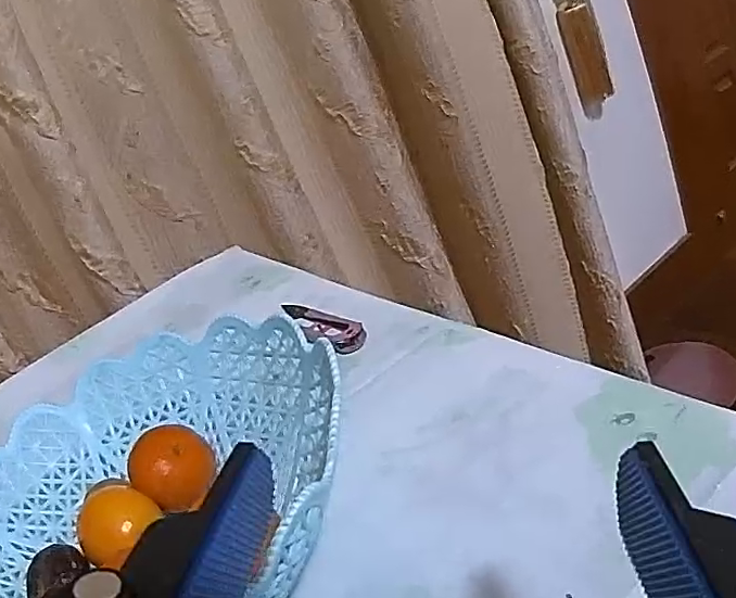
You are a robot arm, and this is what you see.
From the lens, pixel x=481, y=594 is about 185 mm away.
Comparing how far pixel x=367, y=508 and pixel x=36, y=394 are from the camera, the nearer is pixel x=367, y=508.
The Euclidean distance from pixel x=529, y=288 to pixel x=193, y=123 measures 534 mm.
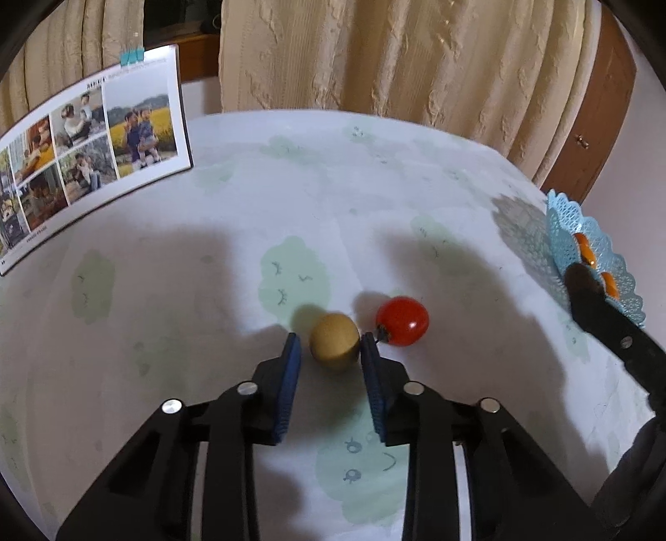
From the lens, pixel x=267, y=332 is about 134 mm away.
Comparing how far pixel x=310, y=102 and pixel x=196, y=202 are from the camera, the nearer is pixel x=196, y=202.
The Euclidean distance from pixel x=493, y=145 to pixel x=310, y=211 measures 839 mm.
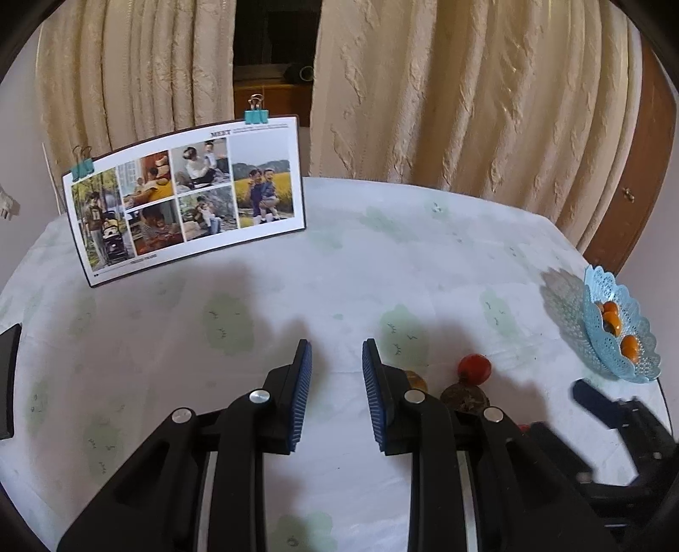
From the lens, pixel x=516, y=321 is about 245 mm away.
Comparing how far pixel x=252, y=241 and pixel x=287, y=473 are from the camera, the nearer is pixel x=287, y=473.
The Euclidean distance from pixel x=501, y=172 to pixel x=287, y=473 measures 765 mm.
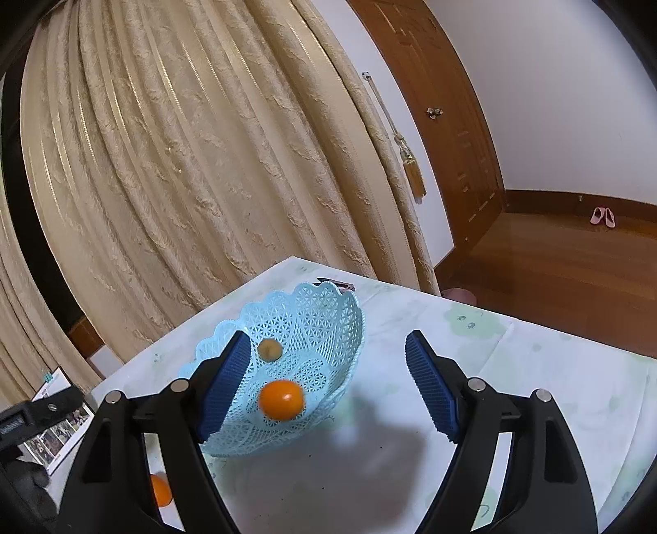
From the lens, pixel x=481, y=87 is about 1383 mm away.
Comparing how far pixel x=455, y=79 and pixel x=318, y=337 are from the camera, the nearer is pixel x=318, y=337.
The Euclidean distance from pixel x=404, y=228 to pixel x=455, y=79 measures 1455 mm.
